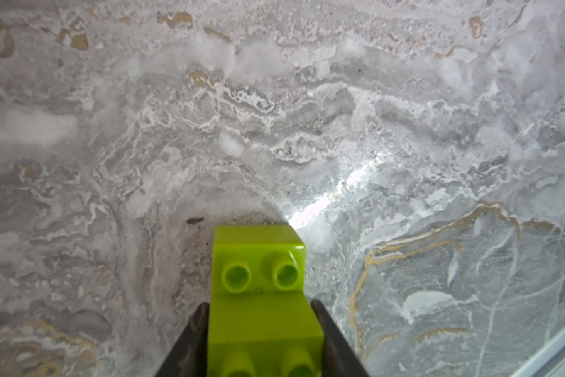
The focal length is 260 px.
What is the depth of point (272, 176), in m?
0.106
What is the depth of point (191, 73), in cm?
9.6
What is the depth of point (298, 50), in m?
0.102
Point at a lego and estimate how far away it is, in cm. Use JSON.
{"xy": [264, 338], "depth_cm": 6.9}
